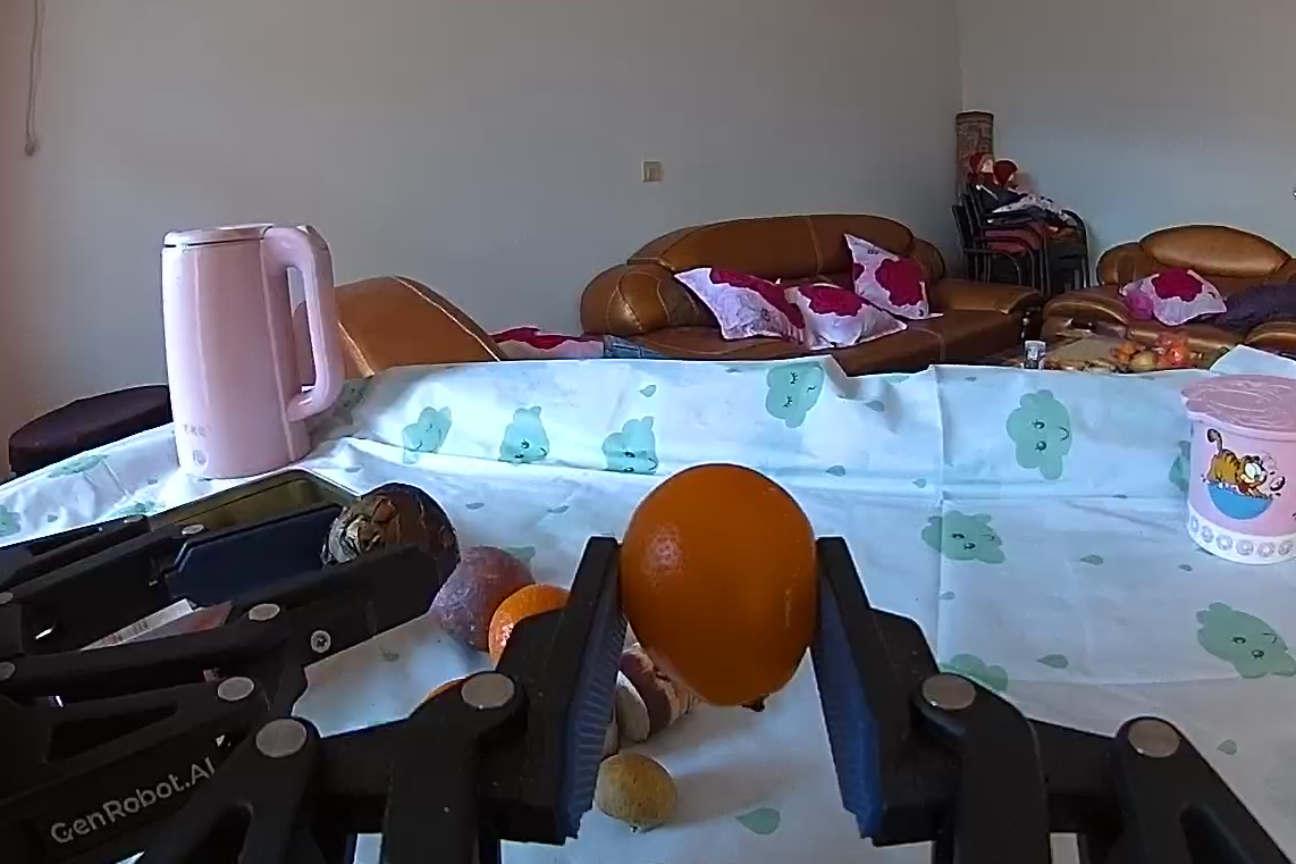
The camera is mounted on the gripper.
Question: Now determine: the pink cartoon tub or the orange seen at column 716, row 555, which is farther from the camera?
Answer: the pink cartoon tub

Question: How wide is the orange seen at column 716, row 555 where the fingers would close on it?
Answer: 31 mm

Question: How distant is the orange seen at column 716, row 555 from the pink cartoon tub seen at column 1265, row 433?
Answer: 325 mm

